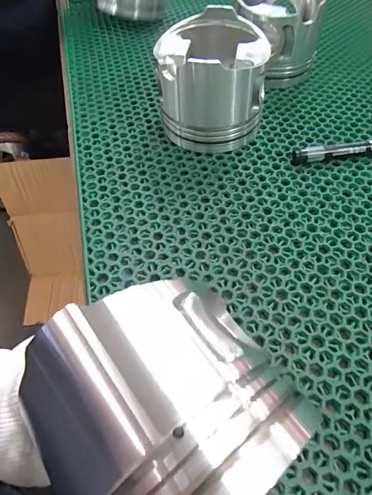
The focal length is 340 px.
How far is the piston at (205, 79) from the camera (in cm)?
35.3
